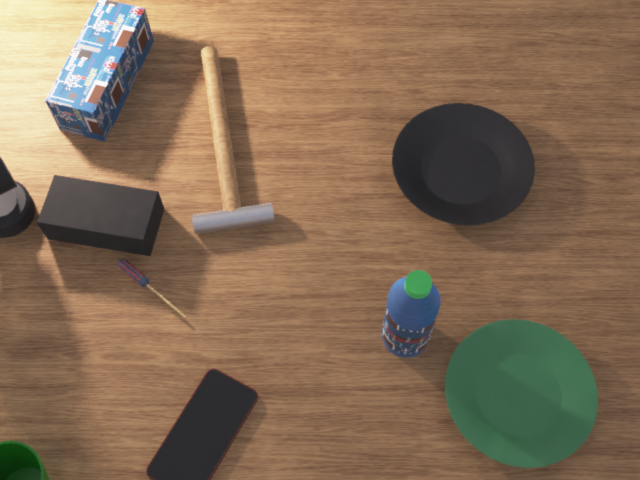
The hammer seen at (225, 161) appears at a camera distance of 1.208 m.
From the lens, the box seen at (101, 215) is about 1.142 m away.
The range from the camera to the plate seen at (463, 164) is 1.229 m.
